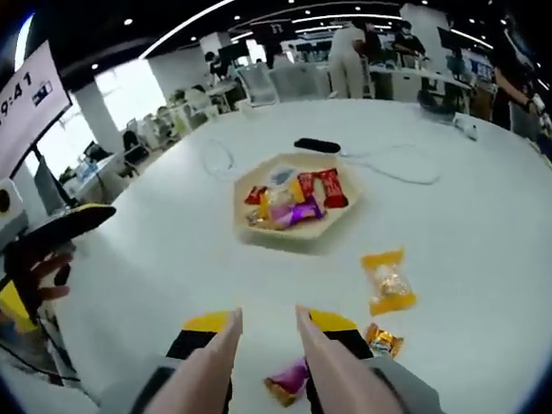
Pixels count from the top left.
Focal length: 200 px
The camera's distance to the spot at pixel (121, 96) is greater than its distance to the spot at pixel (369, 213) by 296.0 cm.
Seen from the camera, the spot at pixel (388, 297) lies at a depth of 17.5 cm.
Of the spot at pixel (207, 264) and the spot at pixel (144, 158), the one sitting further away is the spot at pixel (144, 158).
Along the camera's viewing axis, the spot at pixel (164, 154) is 78.9 cm out.
